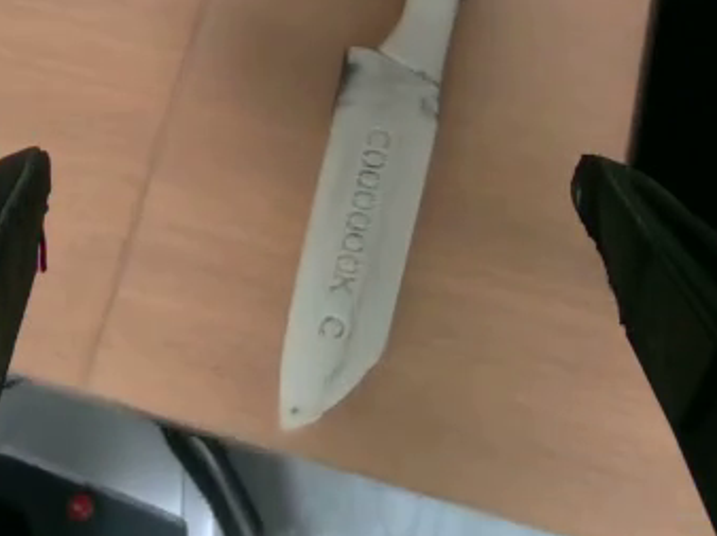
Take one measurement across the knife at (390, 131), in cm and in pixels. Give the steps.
Actual size: about 4.3 cm
Edges: (334, 118), (433, 141)
Size in pixels = sqrt((433 - 334)^2 + (141 - 118)^2) = 102 px
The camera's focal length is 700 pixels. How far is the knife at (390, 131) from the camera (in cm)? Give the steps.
Depth = focal length * actual size / size in pixels = 700 * 4.3 / 102 = 29.5 cm
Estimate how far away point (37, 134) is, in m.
0.328
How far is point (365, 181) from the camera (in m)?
0.293
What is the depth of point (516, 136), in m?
0.307
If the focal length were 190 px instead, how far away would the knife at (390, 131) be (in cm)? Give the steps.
Depth = focal length * actual size / size in pixels = 190 * 4.3 / 102 = 8.0 cm
